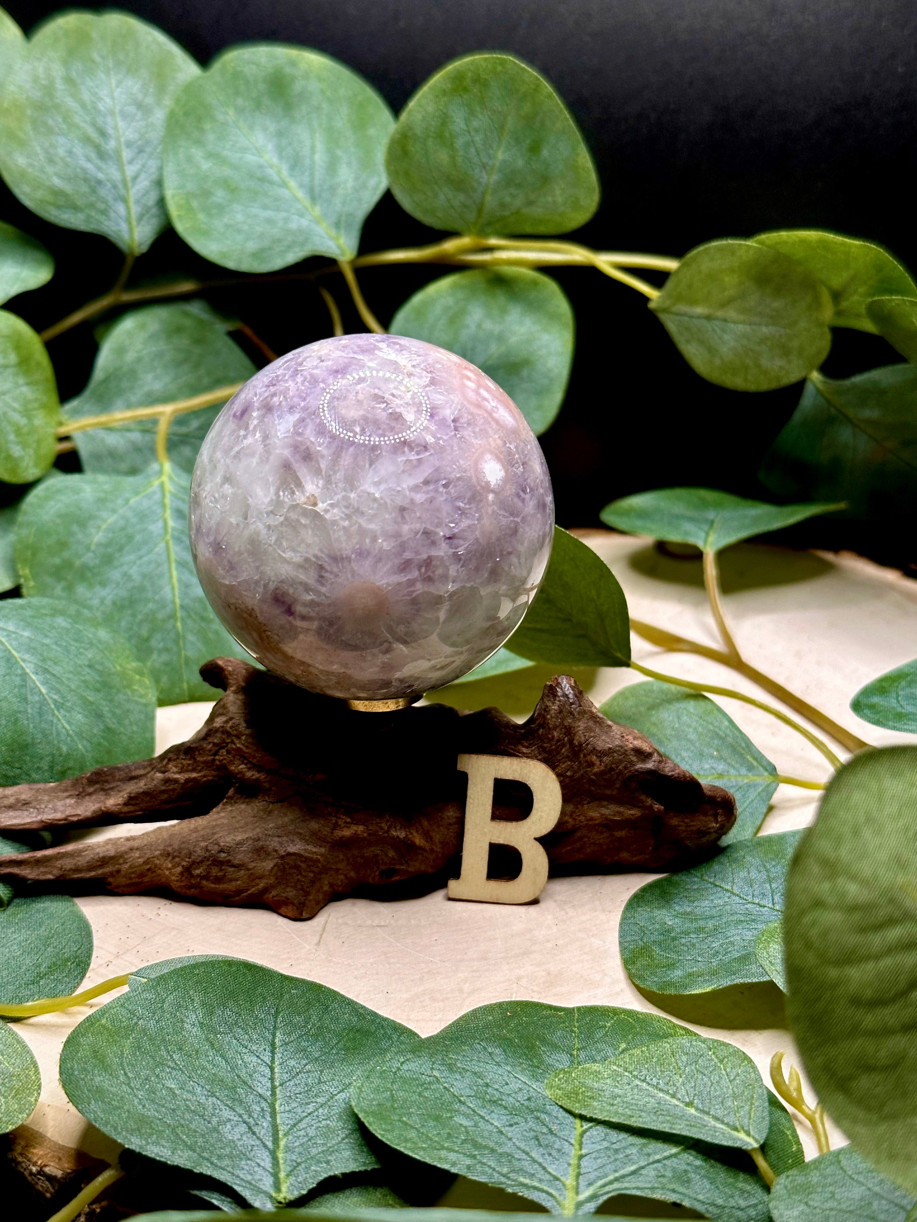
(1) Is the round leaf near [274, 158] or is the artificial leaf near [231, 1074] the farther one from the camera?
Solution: In terms of distance to the camera, between the round leaf near [274, 158] and the artificial leaf near [231, 1074] the larger belongs to the round leaf.
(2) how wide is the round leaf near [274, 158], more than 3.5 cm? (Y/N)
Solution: Y
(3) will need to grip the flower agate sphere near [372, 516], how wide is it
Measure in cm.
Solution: The span of the flower agate sphere near [372, 516] from edge to edge is 5.8 cm.
